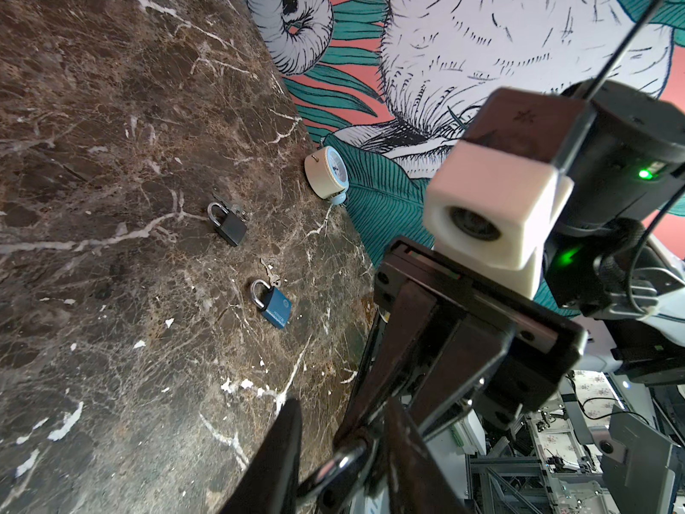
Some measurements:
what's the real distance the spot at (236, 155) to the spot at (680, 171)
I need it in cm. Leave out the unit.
41.1
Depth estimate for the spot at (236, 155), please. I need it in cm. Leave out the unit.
39.4
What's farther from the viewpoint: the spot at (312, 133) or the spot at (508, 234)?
spot at (312, 133)
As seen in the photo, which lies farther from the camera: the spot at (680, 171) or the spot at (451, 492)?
spot at (680, 171)
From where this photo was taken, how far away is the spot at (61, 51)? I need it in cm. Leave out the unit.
23.8
